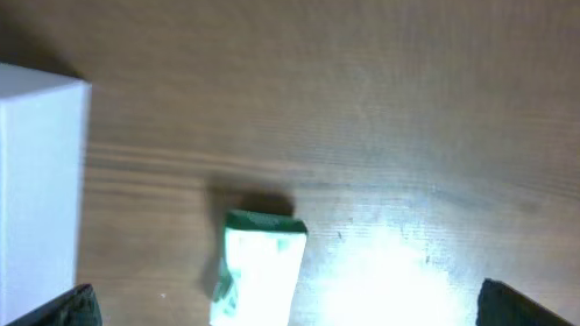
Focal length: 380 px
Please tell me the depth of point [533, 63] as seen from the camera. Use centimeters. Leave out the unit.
26.0

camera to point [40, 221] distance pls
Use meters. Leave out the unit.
0.202

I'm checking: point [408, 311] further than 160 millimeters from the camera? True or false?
True.

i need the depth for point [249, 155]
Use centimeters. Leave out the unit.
26.0

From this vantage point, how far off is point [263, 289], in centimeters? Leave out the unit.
25.2

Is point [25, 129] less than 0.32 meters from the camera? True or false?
True.

